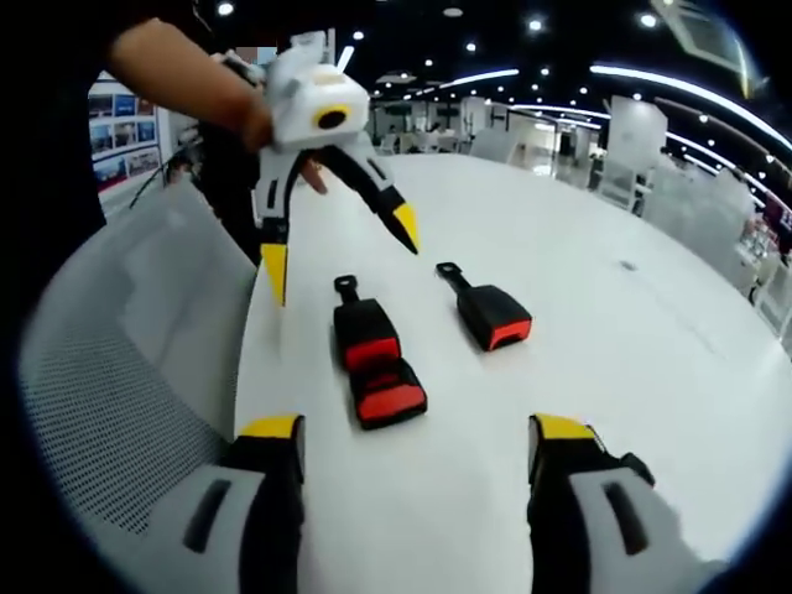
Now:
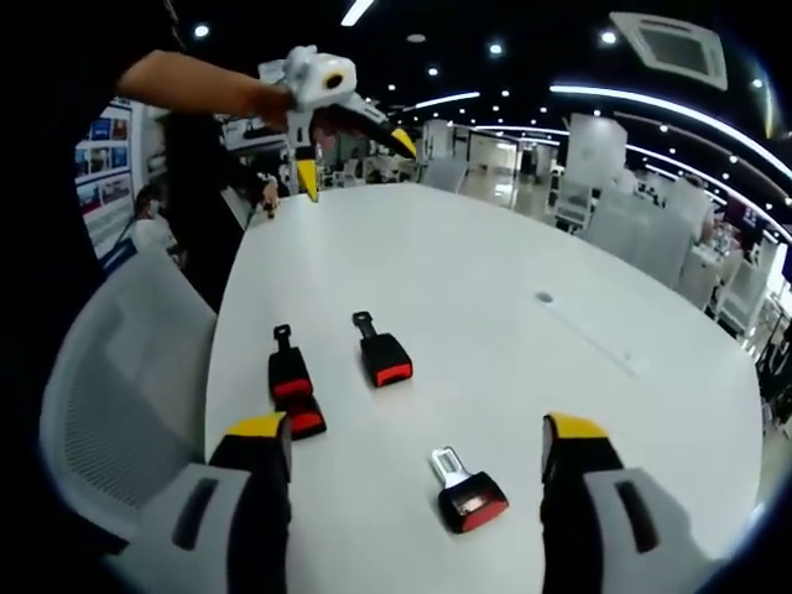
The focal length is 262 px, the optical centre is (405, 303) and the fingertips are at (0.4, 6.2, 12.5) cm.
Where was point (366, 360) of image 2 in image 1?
[470, 316]
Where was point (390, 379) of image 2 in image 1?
[506, 339]
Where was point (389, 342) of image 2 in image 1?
[496, 295]
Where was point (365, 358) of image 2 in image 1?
[468, 313]
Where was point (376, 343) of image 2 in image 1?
[482, 293]
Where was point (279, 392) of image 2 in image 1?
[351, 357]
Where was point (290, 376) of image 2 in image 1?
[367, 336]
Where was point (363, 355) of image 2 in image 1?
[462, 310]
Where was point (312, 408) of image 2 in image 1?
[406, 378]
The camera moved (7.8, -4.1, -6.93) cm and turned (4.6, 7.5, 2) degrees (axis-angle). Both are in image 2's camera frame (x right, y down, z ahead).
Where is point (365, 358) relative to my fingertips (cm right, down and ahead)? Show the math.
Match in image 1: (468, 313)
Lens distortion: small
With the camera's turn undone = (468, 313) rotated by (-4.6, -7.5, -2) degrees = (434, 332)
Shift in x = 434 - 365 = 69 px
Pixels from centre = 434 - 405 = 29 px
Depth = (focal length * move right - pixels from centre * move ahead) / shift = (262 * 7.8 - 29 * (-6.93)) / 69 = (2043.6 - (-200.97)) / 69 = 2244.57 / 69 = 32.5 cm
Right of the camera ~ -5.0 cm
Down from the camera ~ 7.0 cm
From the fingertips = (right, down, depth) - fingertips = (-5.0, 7.0, 32.5) - (0.4, 6.2, 12.5) = (-5.4, 0.8, 20.0) cm
If I closed now, would that point be between the fingertips? no
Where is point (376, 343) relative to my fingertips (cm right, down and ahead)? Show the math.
Match in image 1: (482, 293)
Lens distortion: small
With the camera's turn undone = (482, 293) rotated by (-4.6, -7.5, -2) degrees = (446, 312)
Shift in x = 446 - 376 = 70 px
Pixels from centre = 446 - 405 = 41 px
Depth = (focal length * move right - pixels from centre * move ahead) / shift = (262 * 7.8 - 41 * (-6.93)) / 70 = (2043.6 - (-284.13)) / 70 = 2327.73 / 70 = 33.3 cm
Right of the camera = (x - centre x) * depth / focal length = (376 - 405) * 33.3 / 262 = -3.7 cm
Down from the camera = (y - centre y) * depth / focal length = (343 - 303) * 33.3 / 262 = 5.1 cm
From the fingertips = (right, down, depth) - fingertips = (-3.7, 5.1, 33.3) - (0.4, 6.2, 12.5) = (-4.1, -1.1, 20.8) cm
If I closed now, would that point be between the fingertips? no
